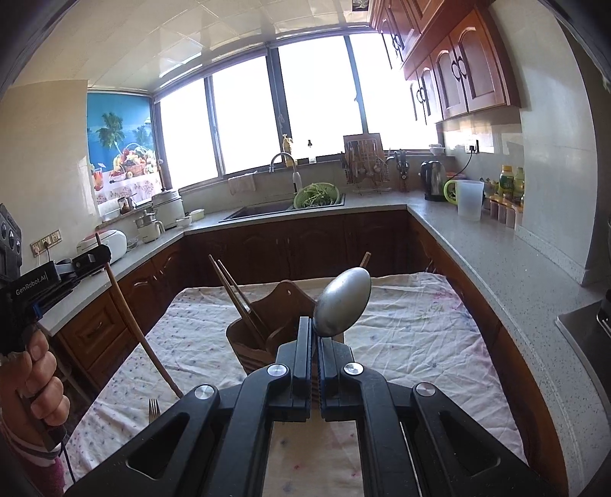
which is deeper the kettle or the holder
Seen from the camera, of the kettle and the holder the further one is the kettle.

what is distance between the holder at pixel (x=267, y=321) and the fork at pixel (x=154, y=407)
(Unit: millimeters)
The holder and the fork sit about 289 millimeters from each other.

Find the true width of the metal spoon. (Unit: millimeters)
The real width of the metal spoon is roughly 20 millimeters.

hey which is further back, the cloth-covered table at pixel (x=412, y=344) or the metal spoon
Comparing the metal spoon and the cloth-covered table, the more distant object is the cloth-covered table.

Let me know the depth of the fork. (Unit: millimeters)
The depth at the fork is 299 millimeters.

